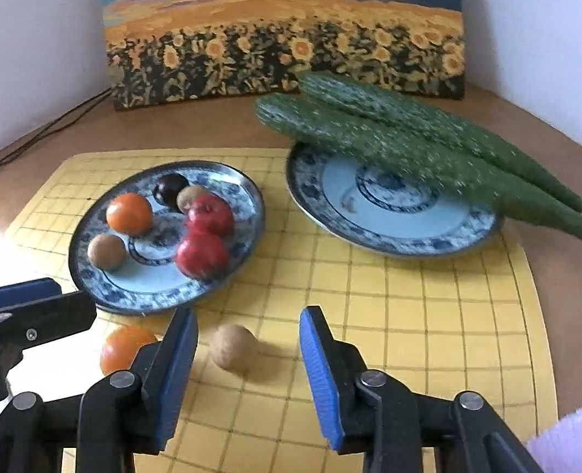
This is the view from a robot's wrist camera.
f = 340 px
Of the spot at pixel (321,364) and the spot at pixel (55,127), the more distant from the viewpoint is the spot at pixel (55,127).
Seen from the camera, the spot at pixel (255,47) lies at a depth of 37 cm.
Given the spot at pixel (480,98) and the spot at pixel (37,303), the farther one from the lens is the spot at pixel (480,98).
Relative to the camera, the spot at pixel (182,324) sits at a depth of 10 cm.
In the real scene, the spot at pixel (321,364) and the spot at pixel (446,73) are separated by 42 cm, point to point.
The straight-line distance between the spot at pixel (55,127) and the spot at pixel (37,303) is 46 cm.
A straight line from the spot at pixel (255,47) to the spot at pixel (480,98) would be 32 cm long.
